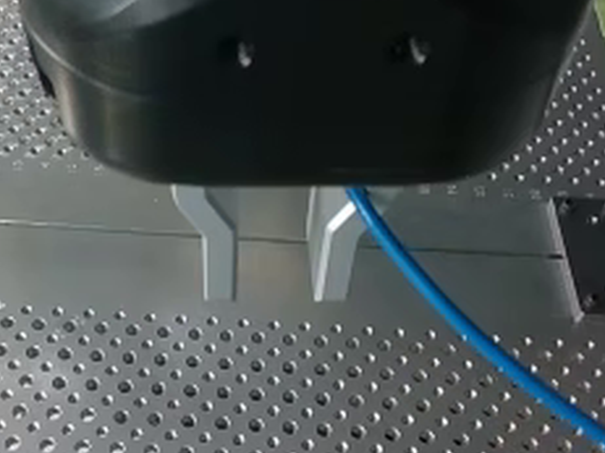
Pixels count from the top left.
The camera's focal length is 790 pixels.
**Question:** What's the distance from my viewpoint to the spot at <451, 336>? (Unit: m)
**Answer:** 0.520 m

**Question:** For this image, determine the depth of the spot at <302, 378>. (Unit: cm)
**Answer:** 48.7 cm

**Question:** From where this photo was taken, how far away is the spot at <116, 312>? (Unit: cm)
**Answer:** 50.0 cm

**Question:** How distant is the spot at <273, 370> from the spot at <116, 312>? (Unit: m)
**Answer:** 0.108 m

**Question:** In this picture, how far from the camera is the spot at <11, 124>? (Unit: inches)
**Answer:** 23.3 in

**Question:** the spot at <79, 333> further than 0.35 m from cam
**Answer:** Yes

